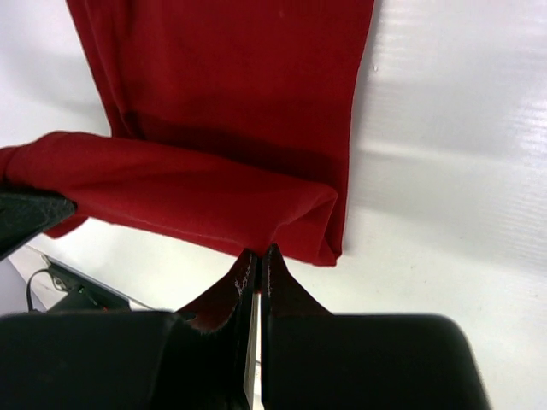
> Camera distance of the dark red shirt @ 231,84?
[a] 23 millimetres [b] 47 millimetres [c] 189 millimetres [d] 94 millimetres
c
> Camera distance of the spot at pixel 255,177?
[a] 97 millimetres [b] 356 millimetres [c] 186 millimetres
c
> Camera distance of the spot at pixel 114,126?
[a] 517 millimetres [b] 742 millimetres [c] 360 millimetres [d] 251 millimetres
d
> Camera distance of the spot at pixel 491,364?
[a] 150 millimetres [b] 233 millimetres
b
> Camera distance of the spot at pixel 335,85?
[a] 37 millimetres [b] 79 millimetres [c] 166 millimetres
c
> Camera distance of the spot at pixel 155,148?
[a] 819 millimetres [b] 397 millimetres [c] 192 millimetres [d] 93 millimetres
c
